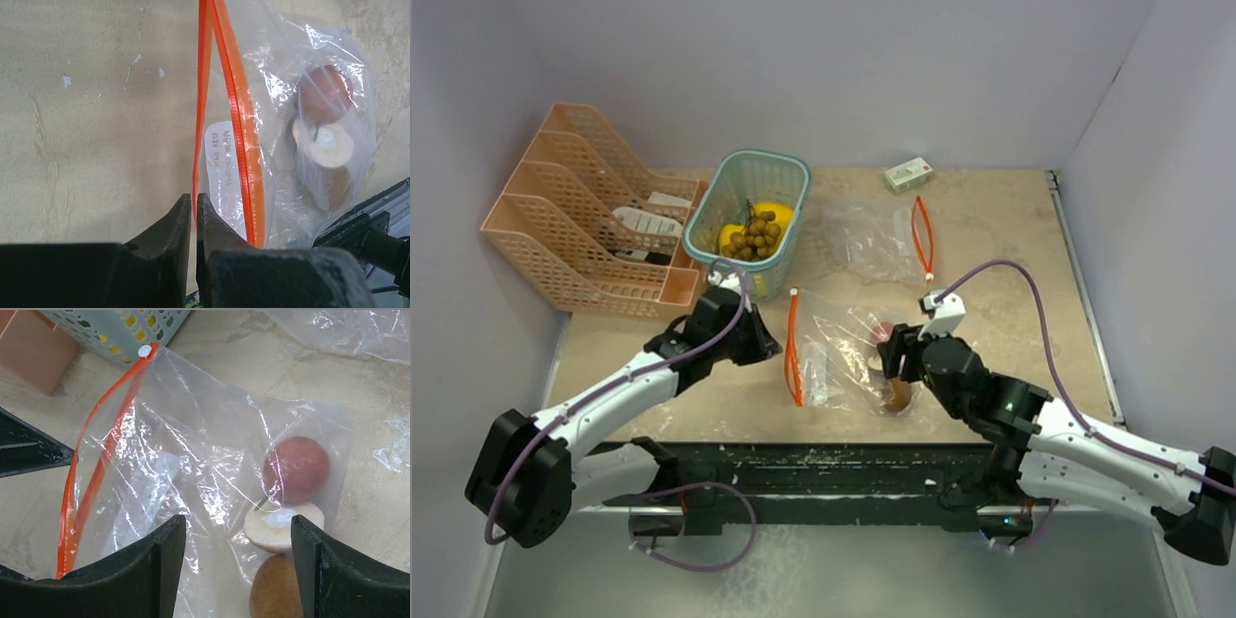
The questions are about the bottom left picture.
Input: what's the forward distance to the beige disc at (282, 527) from the fingertips along the gripper's axis
I need it in inches. Number only.
Output: 2.1
Input: is the gripper right of the beige disc at (282, 527)
Answer yes or no.
Output: no
